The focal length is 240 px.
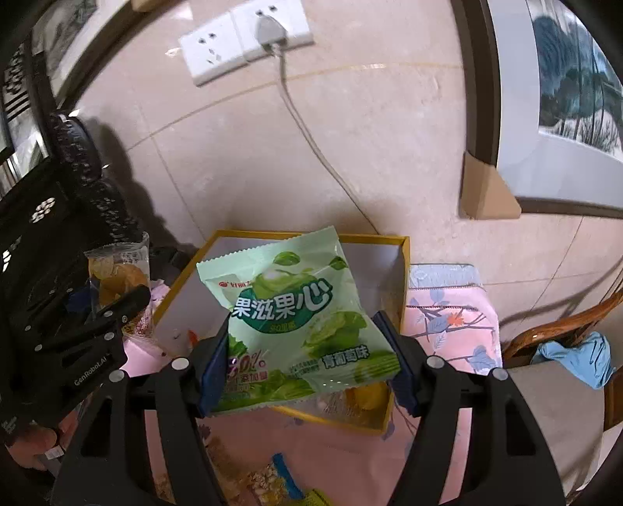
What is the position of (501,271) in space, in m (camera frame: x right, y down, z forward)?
(0.392, 0.034, 0.372)

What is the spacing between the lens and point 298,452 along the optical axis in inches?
8.91

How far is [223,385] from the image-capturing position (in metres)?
0.081

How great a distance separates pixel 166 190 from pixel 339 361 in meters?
0.460

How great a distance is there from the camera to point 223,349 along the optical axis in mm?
88

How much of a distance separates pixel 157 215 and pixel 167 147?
184 millimetres

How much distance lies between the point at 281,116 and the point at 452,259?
0.367 m

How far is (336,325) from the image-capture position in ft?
0.311

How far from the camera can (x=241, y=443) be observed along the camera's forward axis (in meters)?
0.244

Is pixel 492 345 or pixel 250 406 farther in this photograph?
pixel 492 345

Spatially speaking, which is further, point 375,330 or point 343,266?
point 343,266

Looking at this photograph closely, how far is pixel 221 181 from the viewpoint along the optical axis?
0.364 m

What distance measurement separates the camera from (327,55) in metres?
0.206

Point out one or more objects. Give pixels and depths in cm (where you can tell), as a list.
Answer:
- box (405,280): 24.5 cm
- pink floral tablecloth (447,319): 31.3 cm
- blue cloth (580,358)
- pale green pouch (296,319): 10.1 cm
- wooden chair (564,338)

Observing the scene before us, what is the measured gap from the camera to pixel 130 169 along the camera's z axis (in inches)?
14.62

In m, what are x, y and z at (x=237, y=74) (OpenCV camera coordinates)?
(-0.092, -0.232, 0.235)

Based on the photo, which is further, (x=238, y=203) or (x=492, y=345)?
(x=238, y=203)

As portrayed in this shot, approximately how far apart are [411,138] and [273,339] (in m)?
0.286
